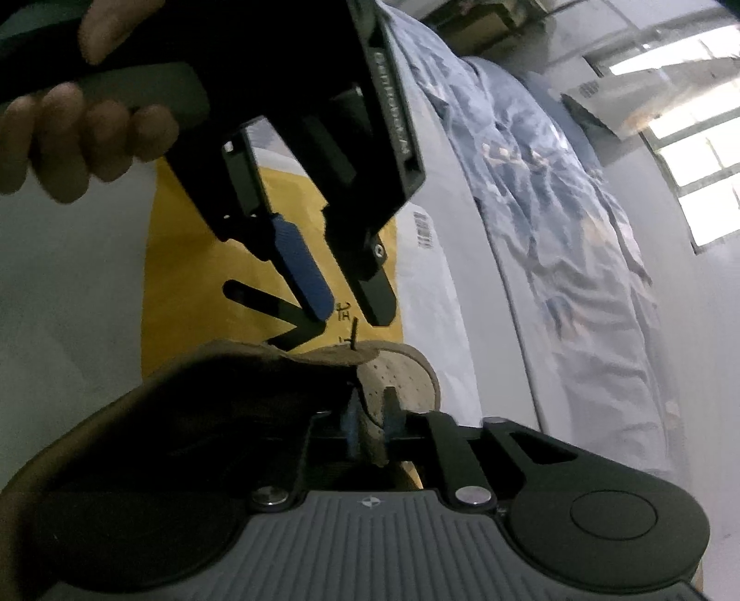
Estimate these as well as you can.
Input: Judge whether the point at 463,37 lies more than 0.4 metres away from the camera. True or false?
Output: True
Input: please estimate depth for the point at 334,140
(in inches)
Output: About 4.3 inches
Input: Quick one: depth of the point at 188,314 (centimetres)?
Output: About 16.8 centimetres
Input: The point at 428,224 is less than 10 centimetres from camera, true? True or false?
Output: False
